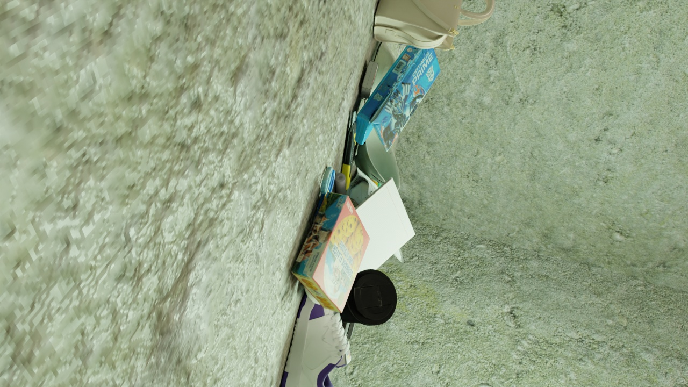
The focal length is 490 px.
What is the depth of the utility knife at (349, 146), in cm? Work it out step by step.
Opposite edges: (353, 110), (345, 193)
Real size across the line of sight ≈ 15.6 cm
Size in pixels = √((353 - 345)² + (193 - 110)²) = 83 px
Depth = focal length · real size / size in pixels = 490 · 15.6 / 83 = 92.1 cm
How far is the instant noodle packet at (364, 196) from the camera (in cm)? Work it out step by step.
Opposite edges: (349, 187), (404, 262)
Real size across the line of sight ≈ 20.7 cm
Size in pixels = √((404 - 349)² + (262 - 187)²) = 93 px
Depth = focal length · real size / size in pixels = 490 · 20.7 / 93 = 109.1 cm
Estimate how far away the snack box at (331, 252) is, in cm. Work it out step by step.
Opposite edges: (351, 201), (314, 298)
Real size across the line of sight ≈ 16.6 cm
Size in pixels = √((351 - 314)² + (298 - 201)²) = 104 px
Depth = focal length · real size / size in pixels = 490 · 16.6 / 104 = 78.2 cm
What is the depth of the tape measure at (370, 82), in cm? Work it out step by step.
Opposite edges: (374, 61), (363, 98)
Real size across the line of sight ≈ 7.2 cm
Size in pixels = √((374 - 363)² + (98 - 61)²) = 39 px
Depth = focal length · real size / size in pixels = 490 · 7.2 / 39 = 90.5 cm
